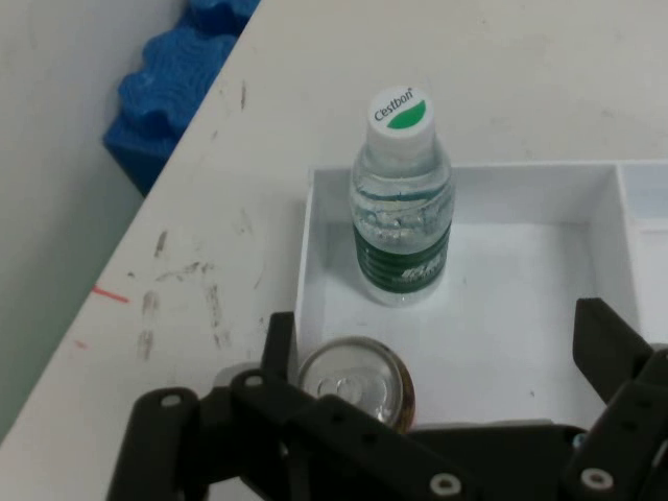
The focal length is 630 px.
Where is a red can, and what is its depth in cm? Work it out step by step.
Position in the image: (356, 384)
Edges: (311, 354), (413, 396)
Size in pixels = √((413 − 311)² + (396 − 354)²) = 110 px
True size ≈ 5.4 cm
Depth = focal length × true size / size in pixels = 630 × 5.4 / 110 = 30.9 cm
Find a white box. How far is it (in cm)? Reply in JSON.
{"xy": [501, 313], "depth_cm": 43.1}
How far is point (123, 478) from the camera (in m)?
0.105
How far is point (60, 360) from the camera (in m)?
0.459
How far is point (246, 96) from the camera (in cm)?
55.3
